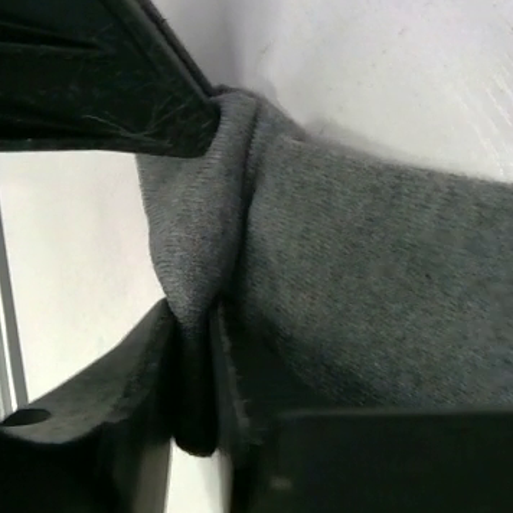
To grasp the grey sock, the jaws have to slide right.
